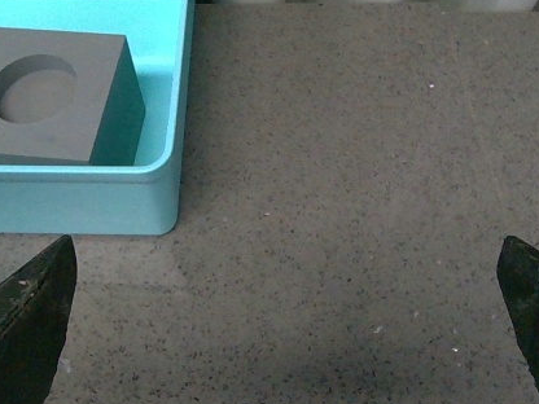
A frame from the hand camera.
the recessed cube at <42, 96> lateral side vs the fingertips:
Left.
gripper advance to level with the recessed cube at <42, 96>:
7.7 in.
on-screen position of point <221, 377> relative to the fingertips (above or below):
Below.
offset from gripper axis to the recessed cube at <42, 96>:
Left: 4.8 in, then down: 2.4 in.
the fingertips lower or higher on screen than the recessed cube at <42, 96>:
Lower.
